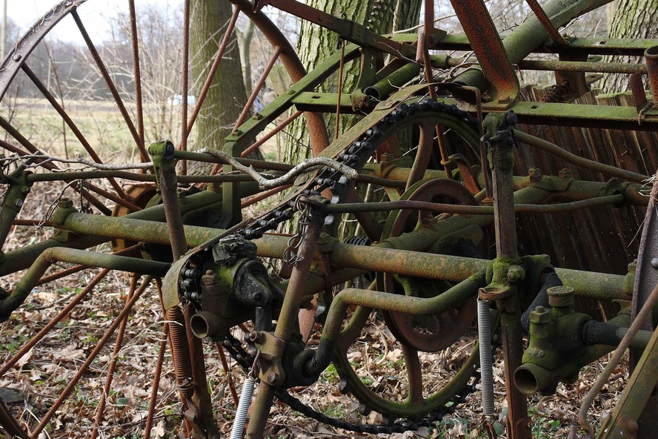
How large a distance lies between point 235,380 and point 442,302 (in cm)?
224

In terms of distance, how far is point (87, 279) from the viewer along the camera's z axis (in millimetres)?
5652

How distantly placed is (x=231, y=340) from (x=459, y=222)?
3.94ft

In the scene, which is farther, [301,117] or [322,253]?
[301,117]

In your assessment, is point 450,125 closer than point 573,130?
Yes

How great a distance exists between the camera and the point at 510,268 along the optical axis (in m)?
2.03

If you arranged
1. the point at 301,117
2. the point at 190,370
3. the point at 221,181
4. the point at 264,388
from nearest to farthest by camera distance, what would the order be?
the point at 264,388
the point at 190,370
the point at 221,181
the point at 301,117

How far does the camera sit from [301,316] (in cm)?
317

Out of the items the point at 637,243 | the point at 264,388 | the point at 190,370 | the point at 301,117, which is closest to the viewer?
the point at 264,388

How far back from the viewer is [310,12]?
3258 millimetres

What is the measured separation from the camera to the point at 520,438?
2.05 m

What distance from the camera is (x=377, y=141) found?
9.09ft

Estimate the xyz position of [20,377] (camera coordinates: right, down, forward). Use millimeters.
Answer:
(-1679, 856, 4039)

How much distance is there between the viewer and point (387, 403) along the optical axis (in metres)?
2.97

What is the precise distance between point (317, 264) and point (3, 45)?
35.1ft

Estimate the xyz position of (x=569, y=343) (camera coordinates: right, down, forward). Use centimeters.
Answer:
(59, 31, 184)

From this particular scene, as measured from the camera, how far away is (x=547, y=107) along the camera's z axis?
327cm

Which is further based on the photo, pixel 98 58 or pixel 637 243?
pixel 637 243

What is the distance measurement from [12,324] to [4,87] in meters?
2.38

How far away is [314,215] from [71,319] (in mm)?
3232

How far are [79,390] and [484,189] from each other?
2.33m

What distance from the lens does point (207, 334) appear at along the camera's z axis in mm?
2159

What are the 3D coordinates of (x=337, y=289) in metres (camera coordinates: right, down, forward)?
(0.06, 0.46, 4.83)
